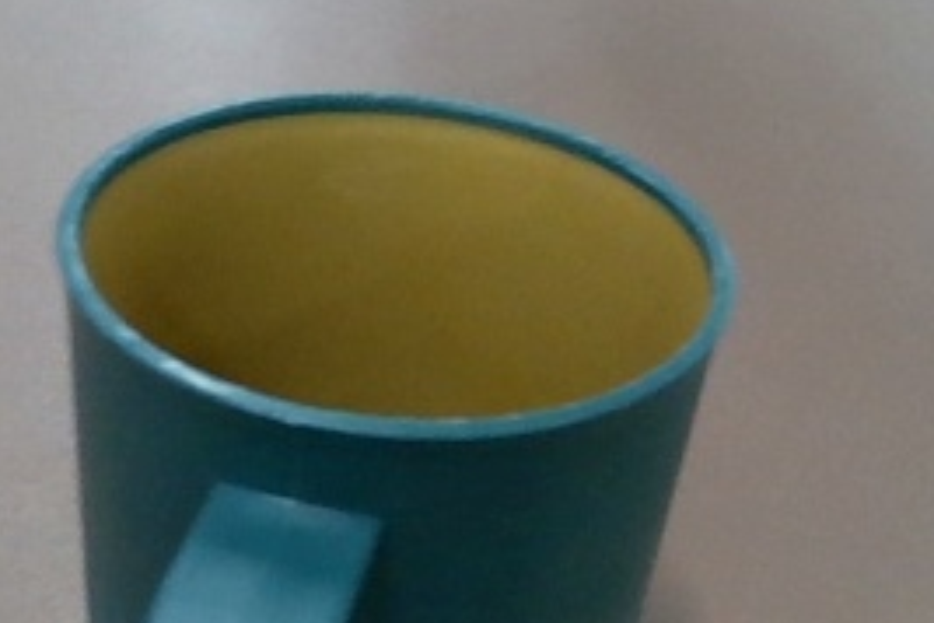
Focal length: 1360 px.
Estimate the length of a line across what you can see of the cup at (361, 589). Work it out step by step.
Actual size ≈ 7.0 cm
Opposite edges: (87, 610), (649, 568)
Apparent size = √((649 − 87)² + (610 − 568)²) = 564 px
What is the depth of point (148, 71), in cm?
43.9
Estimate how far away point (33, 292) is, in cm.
31.9
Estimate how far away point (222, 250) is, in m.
0.199
